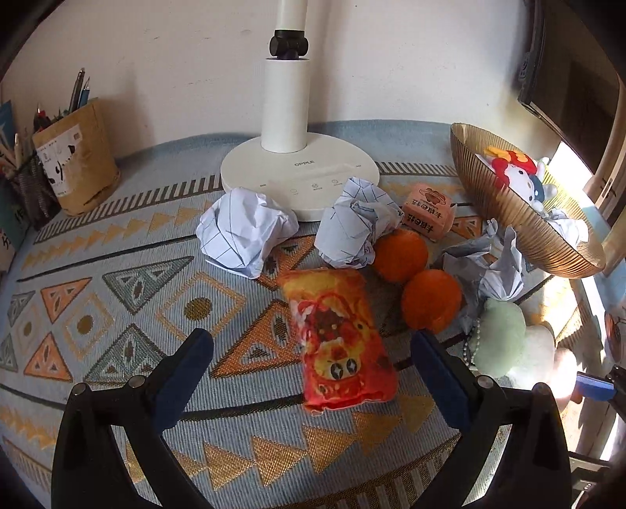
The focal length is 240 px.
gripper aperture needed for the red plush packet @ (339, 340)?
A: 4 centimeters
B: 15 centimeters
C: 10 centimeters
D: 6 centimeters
A
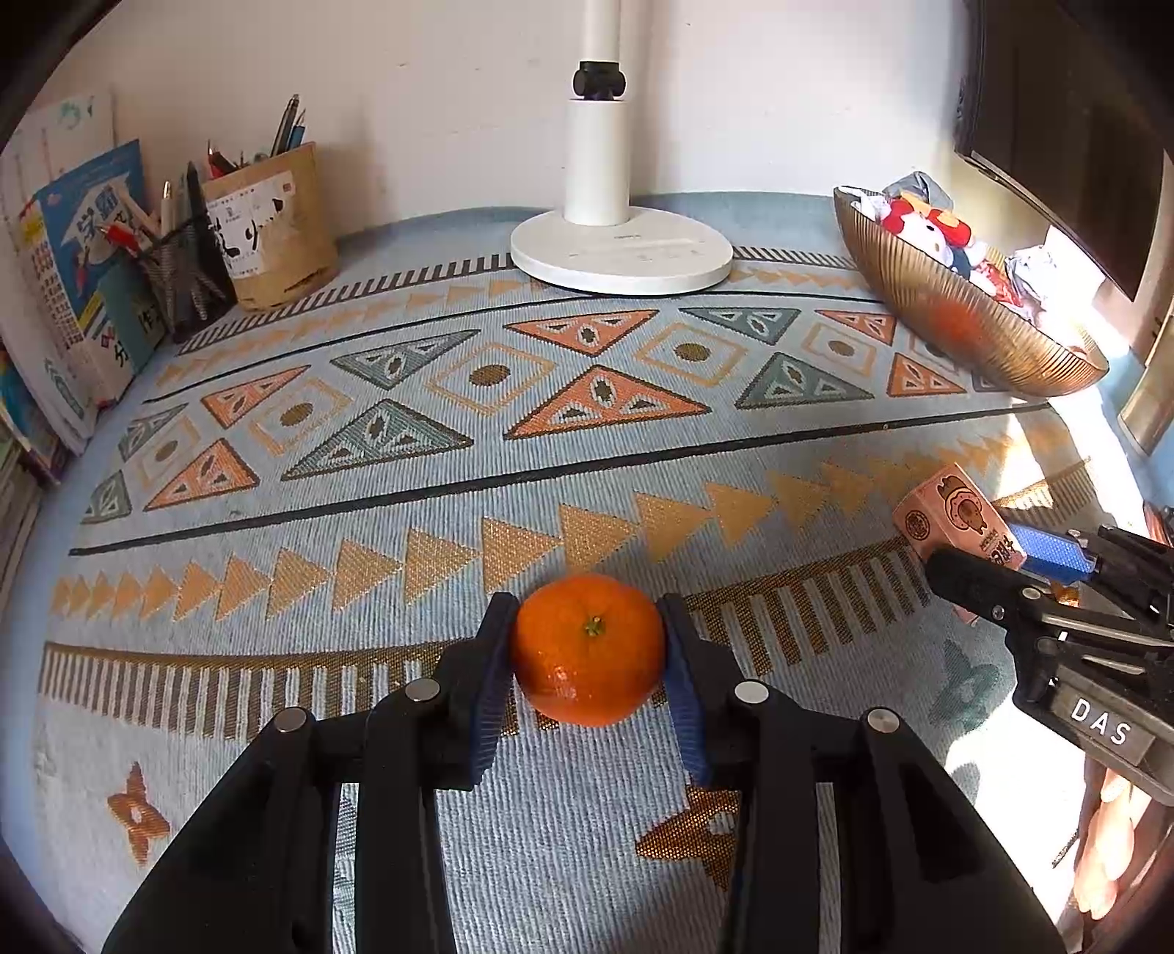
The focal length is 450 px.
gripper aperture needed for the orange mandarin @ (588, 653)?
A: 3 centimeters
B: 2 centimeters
A
